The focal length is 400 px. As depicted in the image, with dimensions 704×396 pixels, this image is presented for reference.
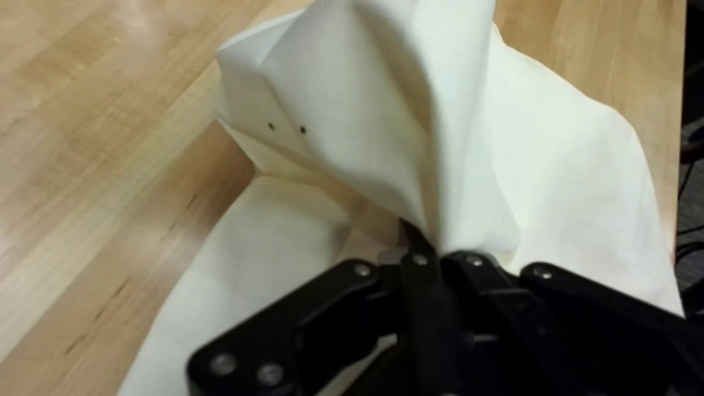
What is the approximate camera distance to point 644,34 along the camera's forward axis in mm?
497

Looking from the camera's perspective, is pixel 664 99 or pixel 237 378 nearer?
pixel 237 378

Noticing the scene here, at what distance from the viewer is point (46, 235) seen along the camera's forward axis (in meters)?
0.216

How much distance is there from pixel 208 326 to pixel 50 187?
125 mm

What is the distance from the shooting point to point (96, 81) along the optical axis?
25.4cm

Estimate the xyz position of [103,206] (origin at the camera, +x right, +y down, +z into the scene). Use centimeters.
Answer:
(-14.2, 0.5, 23.0)

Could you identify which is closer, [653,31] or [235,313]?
[235,313]

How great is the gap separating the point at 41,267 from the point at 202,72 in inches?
5.99

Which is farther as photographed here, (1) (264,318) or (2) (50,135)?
(2) (50,135)

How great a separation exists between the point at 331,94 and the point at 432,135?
1.63 inches

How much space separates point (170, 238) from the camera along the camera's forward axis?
23.5 centimetres

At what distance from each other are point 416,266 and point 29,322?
0.203m

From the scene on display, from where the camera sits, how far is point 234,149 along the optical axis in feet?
0.875

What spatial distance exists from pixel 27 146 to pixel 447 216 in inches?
9.39

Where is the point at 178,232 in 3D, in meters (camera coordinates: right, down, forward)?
(-0.102, 0.020, 0.237)

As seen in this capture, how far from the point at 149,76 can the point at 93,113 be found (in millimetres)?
42

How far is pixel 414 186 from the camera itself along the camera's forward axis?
14.7cm

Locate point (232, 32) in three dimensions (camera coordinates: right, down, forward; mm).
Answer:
(-89, -123, 300)

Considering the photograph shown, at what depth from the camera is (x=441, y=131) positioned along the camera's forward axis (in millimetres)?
134

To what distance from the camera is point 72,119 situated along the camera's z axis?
9.53 inches

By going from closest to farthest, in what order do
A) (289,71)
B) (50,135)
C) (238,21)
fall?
(289,71) < (50,135) < (238,21)

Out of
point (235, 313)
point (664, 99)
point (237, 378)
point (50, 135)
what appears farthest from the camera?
point (664, 99)

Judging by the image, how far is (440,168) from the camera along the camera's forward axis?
13.7 centimetres
